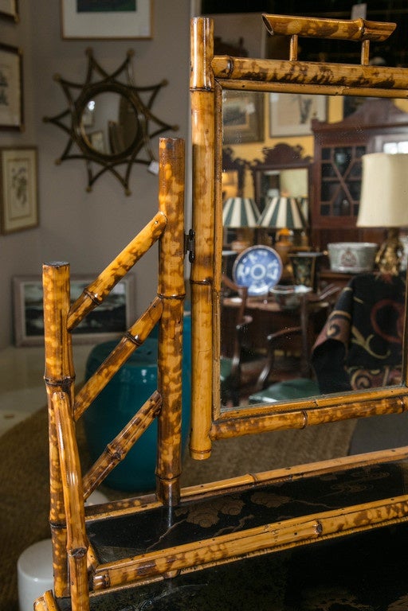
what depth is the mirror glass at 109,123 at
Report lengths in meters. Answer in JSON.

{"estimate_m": 4.654}

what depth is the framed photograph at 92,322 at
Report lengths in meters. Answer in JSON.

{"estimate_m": 4.739}

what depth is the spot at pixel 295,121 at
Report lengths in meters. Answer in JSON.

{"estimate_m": 1.820}

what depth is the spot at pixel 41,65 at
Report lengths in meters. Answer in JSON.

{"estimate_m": 4.632}

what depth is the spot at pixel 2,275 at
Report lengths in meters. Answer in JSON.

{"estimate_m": 4.471}

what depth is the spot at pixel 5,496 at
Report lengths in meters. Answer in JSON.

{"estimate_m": 2.894}

